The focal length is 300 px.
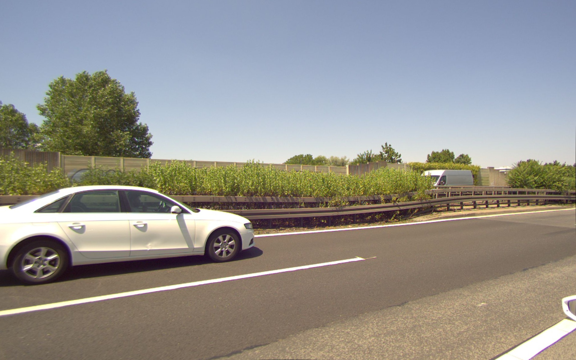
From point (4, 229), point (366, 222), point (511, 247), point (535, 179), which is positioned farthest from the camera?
point (535, 179)

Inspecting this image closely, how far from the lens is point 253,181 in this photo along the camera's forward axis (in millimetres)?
10091

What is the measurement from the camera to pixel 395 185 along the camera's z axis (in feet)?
45.0

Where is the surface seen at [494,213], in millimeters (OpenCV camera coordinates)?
(10771, 1570, 15596)

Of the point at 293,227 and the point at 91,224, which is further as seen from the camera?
the point at 293,227

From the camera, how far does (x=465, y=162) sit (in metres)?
53.3

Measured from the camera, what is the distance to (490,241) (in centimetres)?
805

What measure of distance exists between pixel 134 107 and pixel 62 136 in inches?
307

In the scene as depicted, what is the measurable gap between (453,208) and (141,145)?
35.6 m

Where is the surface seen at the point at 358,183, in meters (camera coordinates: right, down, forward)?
(2.92, 0.05, 12.74)

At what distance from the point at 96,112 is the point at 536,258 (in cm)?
3611

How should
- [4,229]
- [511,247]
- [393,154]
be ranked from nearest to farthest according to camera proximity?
[4,229] → [511,247] → [393,154]

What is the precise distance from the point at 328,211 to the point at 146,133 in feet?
106

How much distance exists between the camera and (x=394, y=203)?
13.3 m

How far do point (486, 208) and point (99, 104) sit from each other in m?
35.2

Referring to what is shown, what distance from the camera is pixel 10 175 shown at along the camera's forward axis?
7.26m

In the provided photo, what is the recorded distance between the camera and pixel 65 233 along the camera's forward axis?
470 centimetres

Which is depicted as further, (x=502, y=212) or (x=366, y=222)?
(x=502, y=212)

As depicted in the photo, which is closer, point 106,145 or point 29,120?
point 106,145

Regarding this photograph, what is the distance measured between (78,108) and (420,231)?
37.0 m

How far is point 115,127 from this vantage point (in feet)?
114

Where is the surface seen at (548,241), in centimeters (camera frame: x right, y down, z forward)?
(694, 154, 794)

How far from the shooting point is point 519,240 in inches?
320
